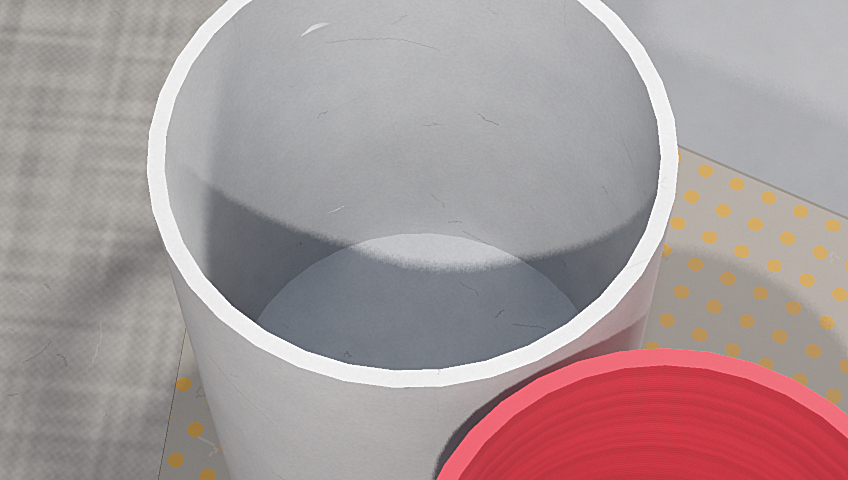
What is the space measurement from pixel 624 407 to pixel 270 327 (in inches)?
5.26

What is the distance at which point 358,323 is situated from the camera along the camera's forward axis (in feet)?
1.34

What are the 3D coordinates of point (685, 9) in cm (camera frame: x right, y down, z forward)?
(19.6, -17.3, 133.0)

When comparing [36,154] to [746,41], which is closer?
[36,154]

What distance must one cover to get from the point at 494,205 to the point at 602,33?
8.8cm

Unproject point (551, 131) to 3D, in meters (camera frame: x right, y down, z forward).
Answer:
(0.026, -0.022, 0.362)

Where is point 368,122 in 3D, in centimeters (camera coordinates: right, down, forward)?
(-1.2, -2.5, 37.6)

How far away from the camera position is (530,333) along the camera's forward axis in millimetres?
407

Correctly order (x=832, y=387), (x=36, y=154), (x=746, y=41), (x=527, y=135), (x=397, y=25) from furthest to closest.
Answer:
(x=746, y=41), (x=36, y=154), (x=832, y=387), (x=527, y=135), (x=397, y=25)

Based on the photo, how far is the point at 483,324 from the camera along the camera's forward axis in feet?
1.34

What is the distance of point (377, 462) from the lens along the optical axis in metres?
0.31

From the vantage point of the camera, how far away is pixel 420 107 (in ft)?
1.22

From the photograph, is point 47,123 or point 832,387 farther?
point 47,123

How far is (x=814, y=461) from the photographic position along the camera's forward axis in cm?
28.9

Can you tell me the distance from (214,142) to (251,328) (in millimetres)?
62

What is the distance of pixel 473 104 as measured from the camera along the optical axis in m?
0.37

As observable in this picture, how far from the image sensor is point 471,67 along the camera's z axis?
0.36 meters

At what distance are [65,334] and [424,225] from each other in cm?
8.7

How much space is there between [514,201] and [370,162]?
34 millimetres

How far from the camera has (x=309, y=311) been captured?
0.41 meters

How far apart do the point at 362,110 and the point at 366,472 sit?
87 mm

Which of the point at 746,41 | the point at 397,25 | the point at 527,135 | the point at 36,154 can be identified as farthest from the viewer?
the point at 746,41

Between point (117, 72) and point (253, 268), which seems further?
point (117, 72)
